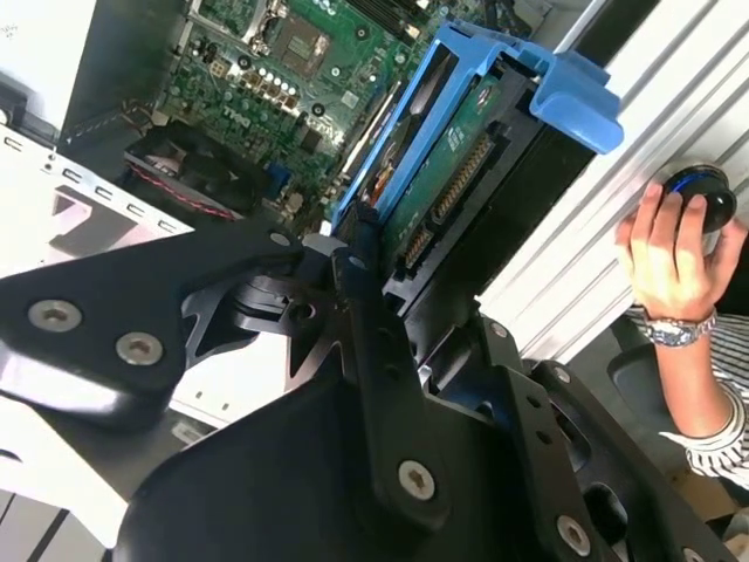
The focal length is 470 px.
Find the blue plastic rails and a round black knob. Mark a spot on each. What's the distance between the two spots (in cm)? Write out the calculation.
Blue plastic rails: at (579, 100), depth ≈ 9.9 cm
Round black knob: at (705, 190), depth ≈ 41.7 cm
Offset in the image plane ≈ 26.2 cm
Depth offset = 41.7 - 9.9 = 31.8 cm
Total distance = √(offset in the image plane² + depth offset²) = √(26.2² + 31.8²) = 41.2 cm
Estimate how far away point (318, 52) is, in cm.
39.7
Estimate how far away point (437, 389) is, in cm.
12.6
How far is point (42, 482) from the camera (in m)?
0.07
